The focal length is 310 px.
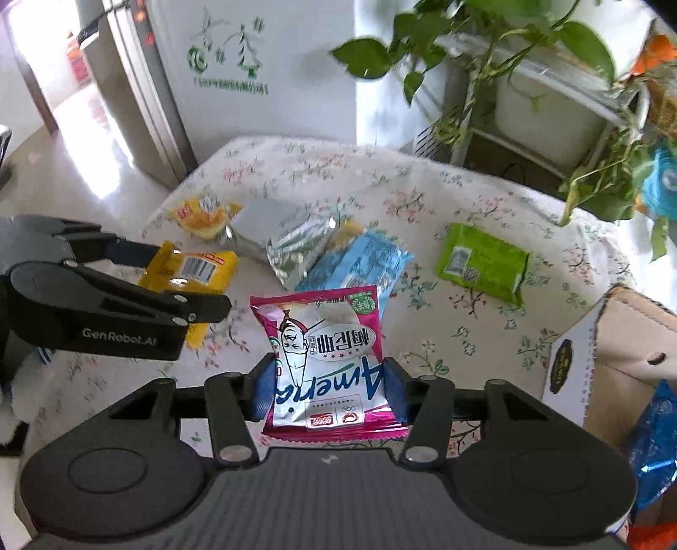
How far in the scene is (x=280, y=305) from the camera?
0.478ft

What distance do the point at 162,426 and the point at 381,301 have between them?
182 millimetres

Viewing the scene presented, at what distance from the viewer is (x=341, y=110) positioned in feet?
1.094

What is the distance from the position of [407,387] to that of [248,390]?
0.052 meters

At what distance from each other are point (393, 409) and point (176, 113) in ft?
2.598

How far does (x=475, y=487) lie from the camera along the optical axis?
0.044m

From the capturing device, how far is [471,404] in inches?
3.19

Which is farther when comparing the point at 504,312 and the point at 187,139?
the point at 187,139

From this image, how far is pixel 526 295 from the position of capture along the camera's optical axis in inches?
9.19

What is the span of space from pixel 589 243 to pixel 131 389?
0.477 metres

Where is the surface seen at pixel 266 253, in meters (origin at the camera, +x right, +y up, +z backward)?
(-0.049, 0.027, -0.241)

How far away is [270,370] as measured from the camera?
120 mm

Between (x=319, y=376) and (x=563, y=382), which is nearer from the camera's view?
(x=319, y=376)

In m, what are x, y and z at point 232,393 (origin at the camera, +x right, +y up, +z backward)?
(-0.027, -0.030, -0.083)

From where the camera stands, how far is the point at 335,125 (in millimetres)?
357

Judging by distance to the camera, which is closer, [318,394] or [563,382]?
[318,394]

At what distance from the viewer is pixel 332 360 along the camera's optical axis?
135 millimetres
